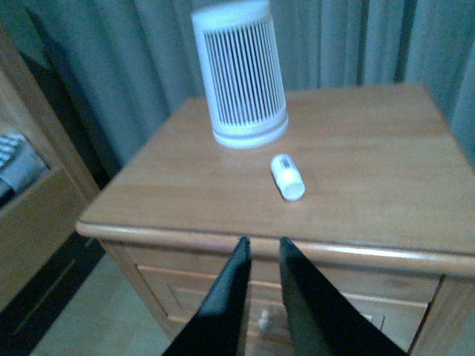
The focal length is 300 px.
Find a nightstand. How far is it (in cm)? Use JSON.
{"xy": [371, 170], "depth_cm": 39.7}
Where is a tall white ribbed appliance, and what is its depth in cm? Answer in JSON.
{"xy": [239, 74], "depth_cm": 43.6}
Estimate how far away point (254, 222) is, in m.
0.360
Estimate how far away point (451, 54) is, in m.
0.664
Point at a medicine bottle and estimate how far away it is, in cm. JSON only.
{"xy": [287, 177], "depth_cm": 36.4}
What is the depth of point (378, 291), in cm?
33.6
